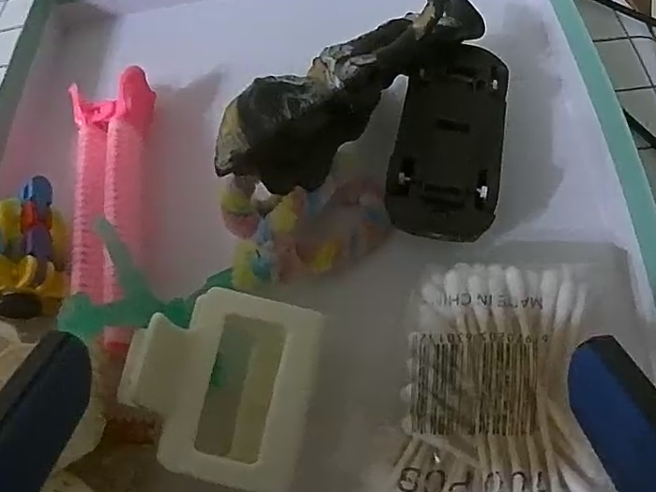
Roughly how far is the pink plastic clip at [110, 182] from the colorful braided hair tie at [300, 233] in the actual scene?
7.0 cm.
